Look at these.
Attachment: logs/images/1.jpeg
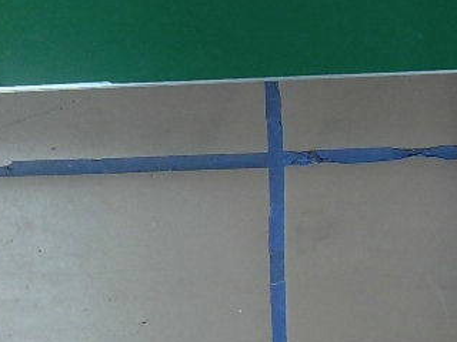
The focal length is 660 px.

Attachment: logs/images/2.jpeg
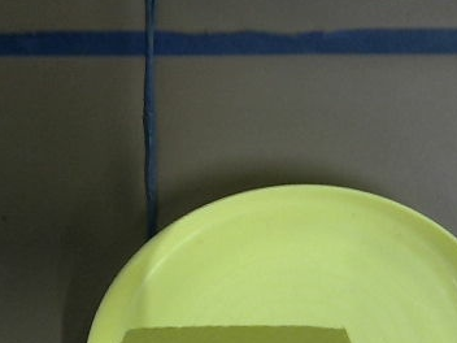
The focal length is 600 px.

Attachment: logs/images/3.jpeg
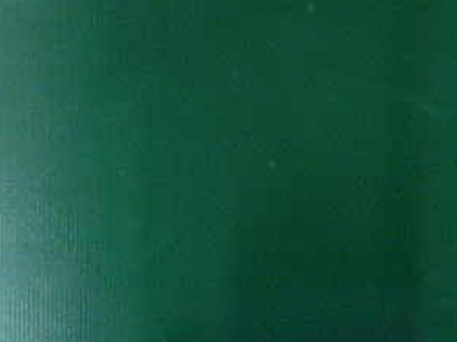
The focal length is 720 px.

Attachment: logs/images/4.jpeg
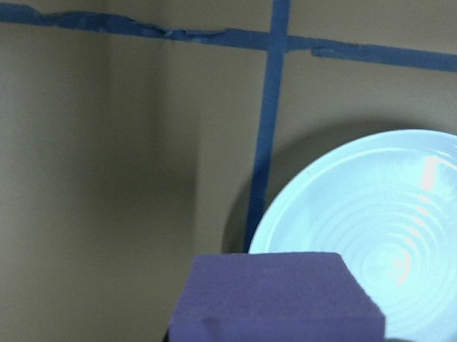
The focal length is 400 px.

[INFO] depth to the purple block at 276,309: 113 mm
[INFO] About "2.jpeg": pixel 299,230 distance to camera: 252 mm
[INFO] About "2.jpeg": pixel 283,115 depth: 250 mm
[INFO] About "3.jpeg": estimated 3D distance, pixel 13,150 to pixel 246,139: 55 mm
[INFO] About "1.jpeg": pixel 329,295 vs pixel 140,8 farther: pixel 329,295
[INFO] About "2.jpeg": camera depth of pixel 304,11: 243 mm
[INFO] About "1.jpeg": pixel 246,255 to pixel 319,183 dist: 70 mm
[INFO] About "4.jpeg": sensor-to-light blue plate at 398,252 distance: 256 mm
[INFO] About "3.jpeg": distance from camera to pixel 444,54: 158 mm
